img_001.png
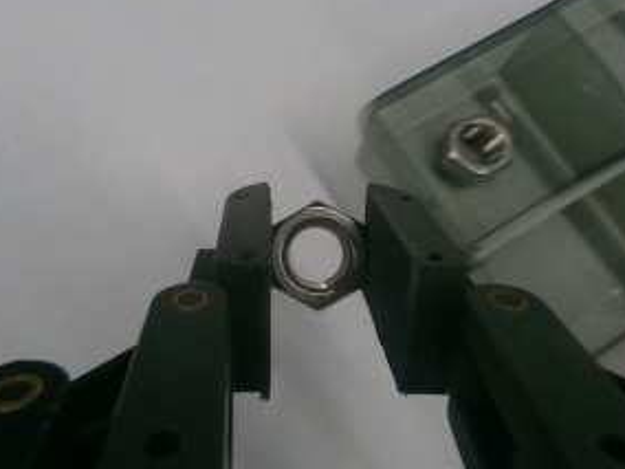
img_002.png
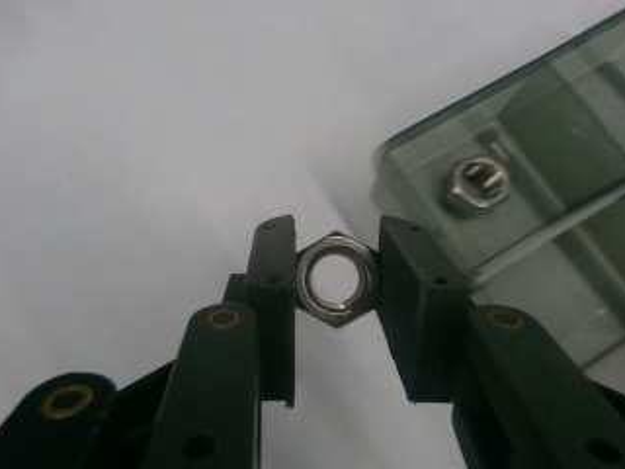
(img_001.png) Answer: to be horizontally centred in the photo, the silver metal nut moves left.
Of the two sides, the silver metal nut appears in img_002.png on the right.
